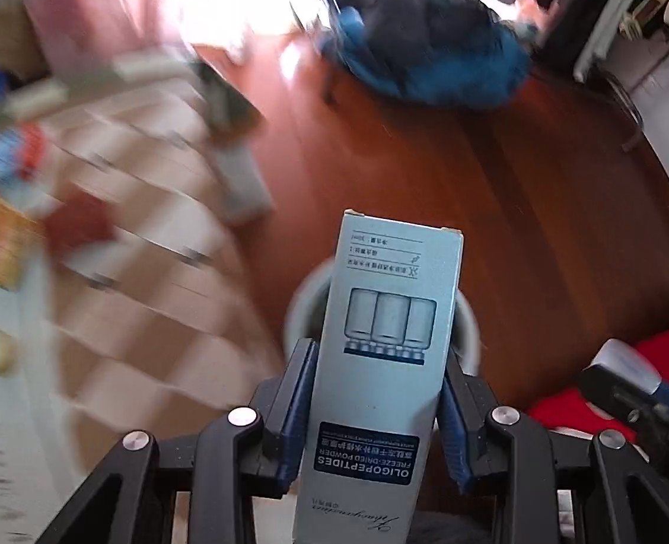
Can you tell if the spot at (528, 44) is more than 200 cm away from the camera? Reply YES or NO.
NO
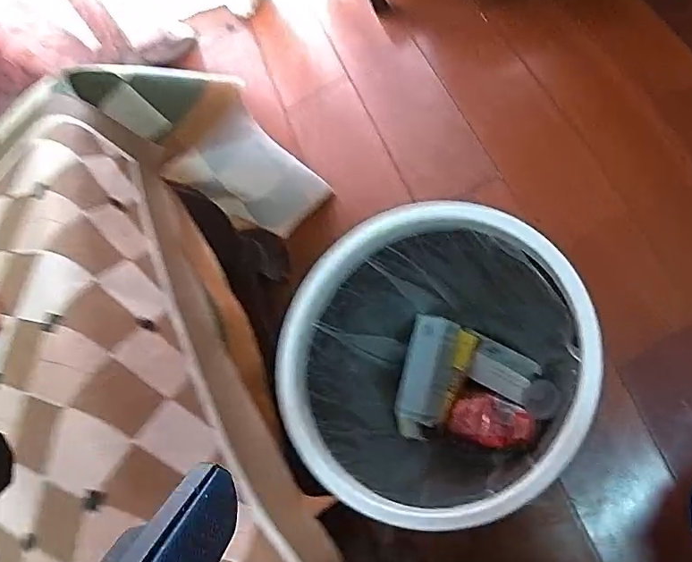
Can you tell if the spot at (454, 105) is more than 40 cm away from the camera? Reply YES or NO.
YES
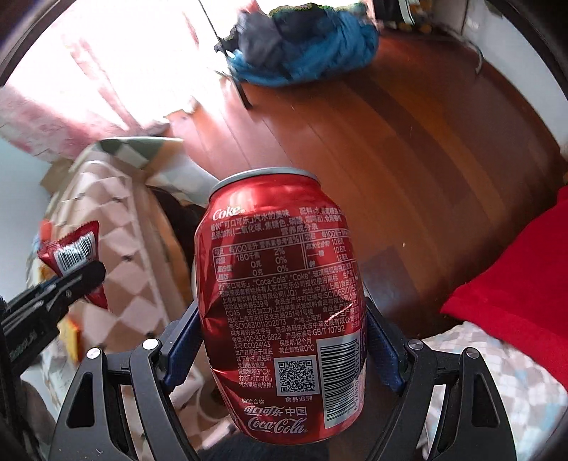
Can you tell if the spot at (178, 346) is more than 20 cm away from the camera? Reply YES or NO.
NO
